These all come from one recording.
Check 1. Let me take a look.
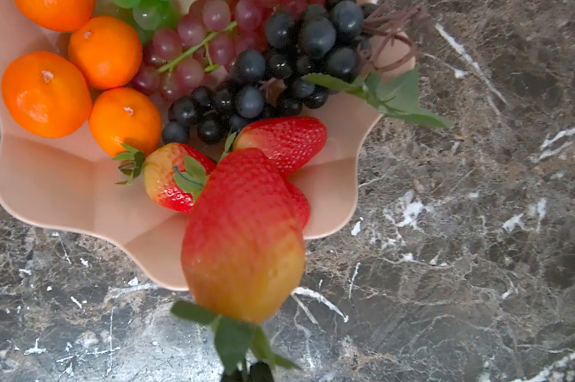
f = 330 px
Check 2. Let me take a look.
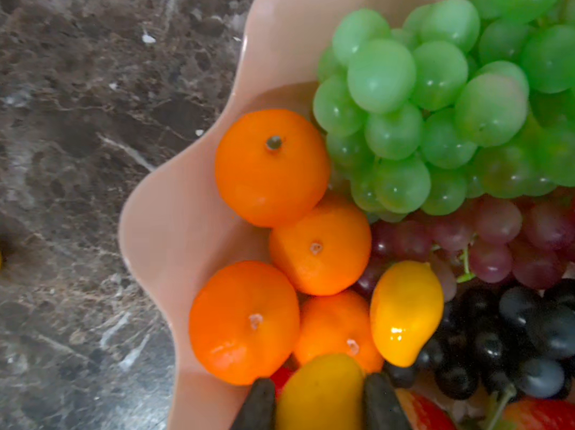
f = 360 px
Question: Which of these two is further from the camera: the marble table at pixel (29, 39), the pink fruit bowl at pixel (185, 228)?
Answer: marble table

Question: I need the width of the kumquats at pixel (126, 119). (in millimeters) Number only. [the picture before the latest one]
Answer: 42

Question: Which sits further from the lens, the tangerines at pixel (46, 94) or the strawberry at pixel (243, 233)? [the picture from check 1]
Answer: tangerines

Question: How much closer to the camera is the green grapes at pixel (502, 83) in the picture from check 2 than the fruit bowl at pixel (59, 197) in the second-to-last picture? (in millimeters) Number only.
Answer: 93

